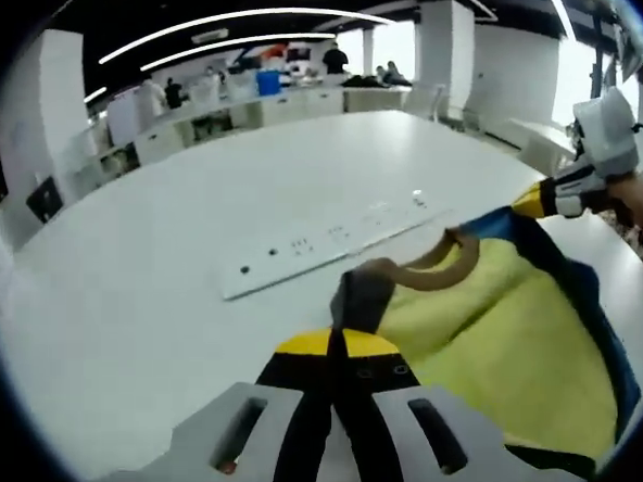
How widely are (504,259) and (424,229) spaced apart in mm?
102

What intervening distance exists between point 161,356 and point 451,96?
4318 mm

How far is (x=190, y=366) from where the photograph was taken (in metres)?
0.139

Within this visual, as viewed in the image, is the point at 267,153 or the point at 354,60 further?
the point at 354,60

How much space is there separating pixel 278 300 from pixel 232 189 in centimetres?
22.6

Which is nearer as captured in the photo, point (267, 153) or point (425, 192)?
point (425, 192)

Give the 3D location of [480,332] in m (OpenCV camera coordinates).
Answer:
(0.117, 0.070, 0.132)

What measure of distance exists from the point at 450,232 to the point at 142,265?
14.26 inches

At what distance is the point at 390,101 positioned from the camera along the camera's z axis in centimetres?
230.1

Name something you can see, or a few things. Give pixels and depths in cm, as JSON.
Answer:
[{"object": "wide white table", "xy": [142, 270], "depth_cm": 21.6}, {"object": "garment", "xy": [501, 325], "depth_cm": 13.2}]

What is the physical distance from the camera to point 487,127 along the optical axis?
3280 mm

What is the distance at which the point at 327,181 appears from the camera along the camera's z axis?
0.338 m

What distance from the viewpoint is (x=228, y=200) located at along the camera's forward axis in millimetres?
316

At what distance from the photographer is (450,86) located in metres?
2.734

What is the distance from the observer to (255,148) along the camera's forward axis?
491 millimetres

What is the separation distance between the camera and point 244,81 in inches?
62.13

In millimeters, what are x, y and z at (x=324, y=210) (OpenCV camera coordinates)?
(3, -38, 283)

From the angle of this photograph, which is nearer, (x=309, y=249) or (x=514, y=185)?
(x=309, y=249)
